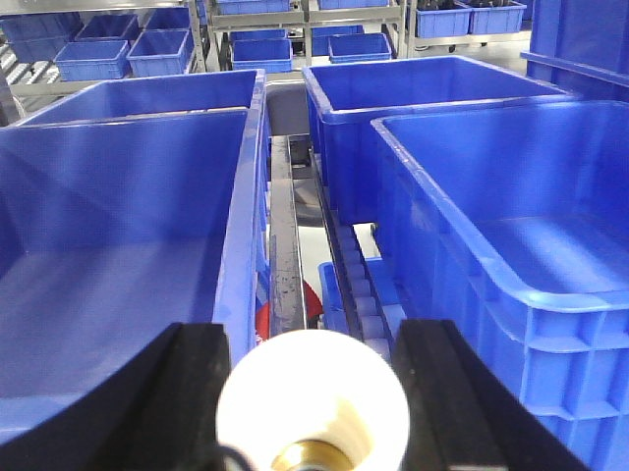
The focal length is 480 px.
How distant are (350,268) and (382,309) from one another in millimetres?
79

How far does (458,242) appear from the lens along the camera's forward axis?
34.1 cm

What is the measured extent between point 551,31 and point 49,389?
874mm

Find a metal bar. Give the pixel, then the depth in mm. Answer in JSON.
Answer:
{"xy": [283, 246], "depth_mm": 653}

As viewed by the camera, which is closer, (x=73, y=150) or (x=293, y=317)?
(x=293, y=317)

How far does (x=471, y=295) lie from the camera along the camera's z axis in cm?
33.6

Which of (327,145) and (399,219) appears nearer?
(399,219)

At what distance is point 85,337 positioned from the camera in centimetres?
50.4

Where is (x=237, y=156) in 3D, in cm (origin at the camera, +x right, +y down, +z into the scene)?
(-8.6, -7.6, 64.0)

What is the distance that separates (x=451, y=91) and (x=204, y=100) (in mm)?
508

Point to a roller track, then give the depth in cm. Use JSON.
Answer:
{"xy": [359, 285], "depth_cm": 55.2}

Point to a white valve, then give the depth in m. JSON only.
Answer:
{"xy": [313, 393], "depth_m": 0.105}

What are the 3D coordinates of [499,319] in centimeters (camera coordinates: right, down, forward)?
(11.6, 6.2, 28.8)

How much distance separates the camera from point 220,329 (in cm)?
11.3

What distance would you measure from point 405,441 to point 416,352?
1.7cm

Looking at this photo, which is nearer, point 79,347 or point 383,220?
point 79,347

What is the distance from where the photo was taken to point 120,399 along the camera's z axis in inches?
3.22

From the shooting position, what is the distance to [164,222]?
2.165 ft

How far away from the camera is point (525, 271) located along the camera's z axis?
1.887ft

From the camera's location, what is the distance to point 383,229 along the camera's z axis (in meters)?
0.624
